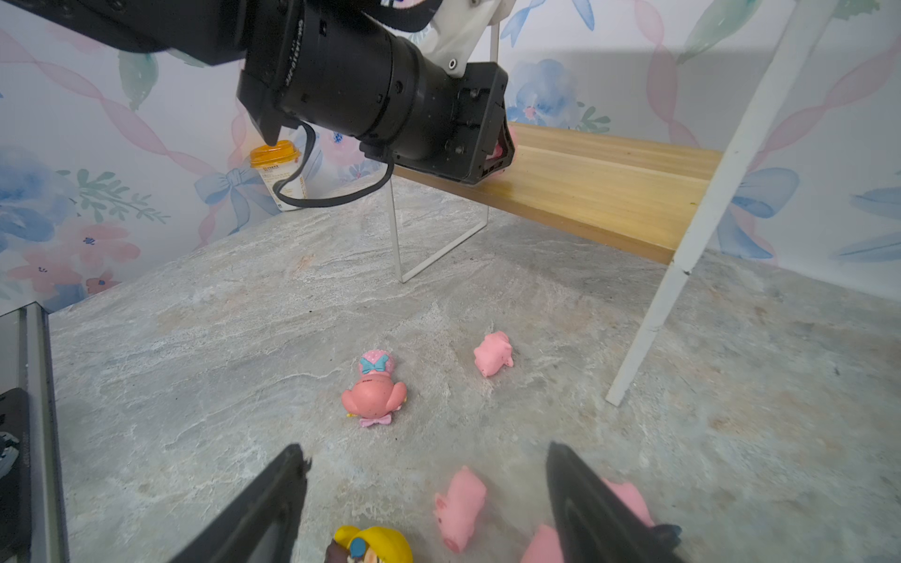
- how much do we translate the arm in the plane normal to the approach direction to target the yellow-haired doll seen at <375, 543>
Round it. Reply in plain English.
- Along its own axes, the gripper should go toward the yellow-haired doll seen at <375, 543> by 4 cm to the left and 14 cm down.
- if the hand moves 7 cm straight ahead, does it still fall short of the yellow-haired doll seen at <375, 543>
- No.
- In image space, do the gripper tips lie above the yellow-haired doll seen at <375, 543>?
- Yes.
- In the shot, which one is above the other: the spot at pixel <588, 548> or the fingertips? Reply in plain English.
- In the shot, the fingertips are above the spot at pixel <588, 548>.
